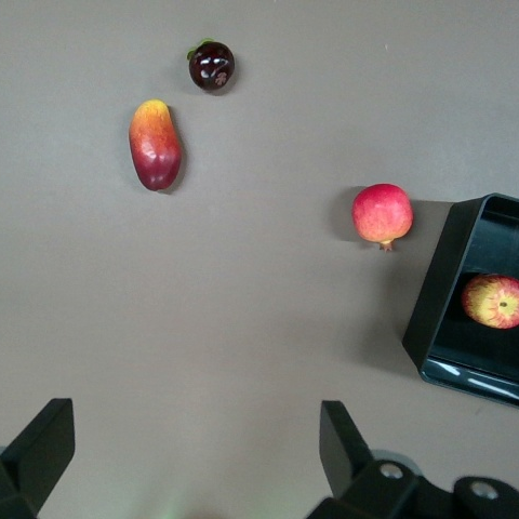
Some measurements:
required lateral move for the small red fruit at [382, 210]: Right.
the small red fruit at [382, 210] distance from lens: 52.5 centimeters.
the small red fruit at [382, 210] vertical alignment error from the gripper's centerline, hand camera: Up by 9.8 centimeters.
